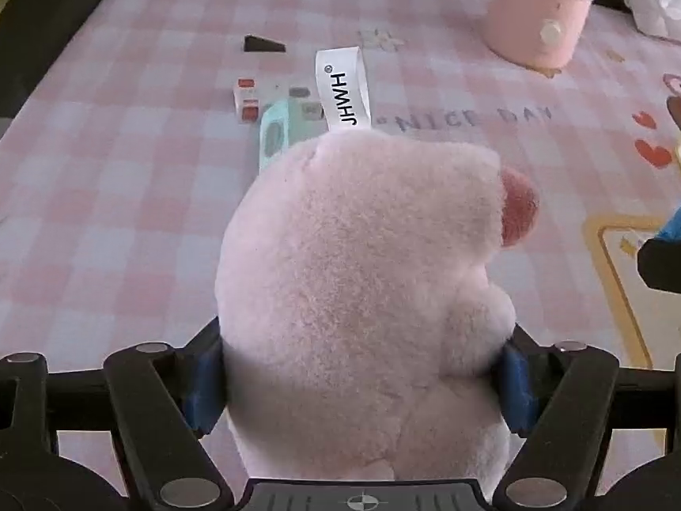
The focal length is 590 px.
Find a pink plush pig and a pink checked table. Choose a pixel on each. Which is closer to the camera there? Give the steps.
Pink plush pig: pixel (364, 289), depth ≈ 11.2 cm
Pink checked table: pixel (142, 138), depth ≈ 34.1 cm
Depths: 11.2 < 34.1
Closer to the camera: pink plush pig
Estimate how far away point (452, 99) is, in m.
0.428
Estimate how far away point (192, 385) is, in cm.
9.6
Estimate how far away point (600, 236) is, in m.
0.345
